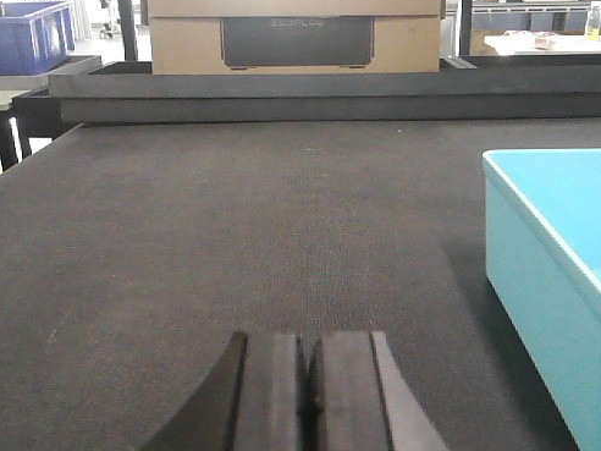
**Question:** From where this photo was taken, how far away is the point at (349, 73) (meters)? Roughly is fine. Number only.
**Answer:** 0.95

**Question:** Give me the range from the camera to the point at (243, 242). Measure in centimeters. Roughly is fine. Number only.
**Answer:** 57

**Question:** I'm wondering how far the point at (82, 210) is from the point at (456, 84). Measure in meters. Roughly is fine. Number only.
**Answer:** 0.60

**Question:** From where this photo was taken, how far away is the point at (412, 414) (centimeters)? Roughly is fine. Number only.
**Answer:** 9

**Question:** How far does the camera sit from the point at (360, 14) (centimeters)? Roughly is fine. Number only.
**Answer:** 95

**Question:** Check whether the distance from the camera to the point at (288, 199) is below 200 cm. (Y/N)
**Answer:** Y.

